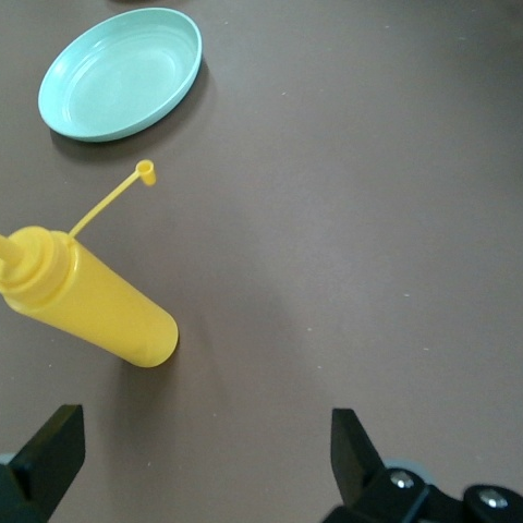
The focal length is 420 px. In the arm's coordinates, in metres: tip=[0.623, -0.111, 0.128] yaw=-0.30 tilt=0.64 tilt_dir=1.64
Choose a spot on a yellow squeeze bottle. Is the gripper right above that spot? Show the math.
Yellow squeeze bottle: pixel (48, 278)
Spot straight below the gripper: (275, 442)
Error right in the picture ≈ -0.080 m
Error up in the picture ≈ 0.065 m
Picture right, in the arm's axes = (cos(yaw), sin(yaw)) = (cos(-0.30), sin(-0.30)) = (0.955, -0.296)
Picture up, in the arm's axes = (-sin(yaw), cos(yaw)) = (0.296, 0.955)
Move = error right × picture right + error up × picture up = -0.080 × (0.955, -0.296) + 0.065 × (0.296, 0.955) = (-0.057, 0.086) m
Goal = tip + move = (0.623, -0.111) + (-0.057, 0.086) = (0.566, -0.025) m
Distance to move = √((-0.057)² + 0.086²) = 0.103 m
Lined up (within 0.02 m)? 0.103 ≥ 0.02, so no
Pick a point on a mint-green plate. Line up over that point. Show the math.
Mint-green plate: pixel (119, 78)
Spot straight below the gripper: (275, 442)
Error right in the picture ≈ -0.160 m
Error up in the picture ≈ 0.394 m
Picture right, in the arm's axes = (cos(yaw), sin(yaw)) = (cos(-0.30), sin(-0.30)) = (0.955, -0.296)
Picture up, in the arm's axes = (-sin(yaw), cos(yaw)) = (0.296, 0.955)
Move = error right × picture right + error up × picture up = -0.160 × (0.955, -0.296) + 0.394 × (0.296, 0.955) = (-0.036, 0.424) m
Goal = tip + move = (0.623, -0.111) + (-0.036, 0.424) = (0.587, 0.313) m
Distance to move = √((-0.036)² + 0.424²) = 0.426 m
Lined up to begin with (within 0.02 m)? 0.426 ≥ 0.02, so no
